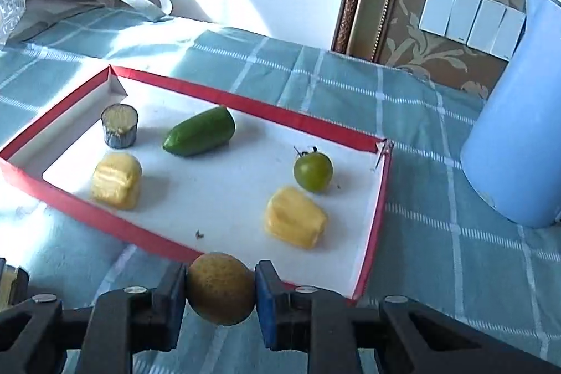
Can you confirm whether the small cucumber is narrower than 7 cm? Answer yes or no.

Yes.

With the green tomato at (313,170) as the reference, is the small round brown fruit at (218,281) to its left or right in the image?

left

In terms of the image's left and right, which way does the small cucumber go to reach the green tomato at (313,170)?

right

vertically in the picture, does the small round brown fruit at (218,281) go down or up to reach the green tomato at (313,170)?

up

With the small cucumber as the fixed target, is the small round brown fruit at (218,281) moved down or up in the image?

up

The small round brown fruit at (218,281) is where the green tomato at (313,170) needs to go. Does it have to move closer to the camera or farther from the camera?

closer

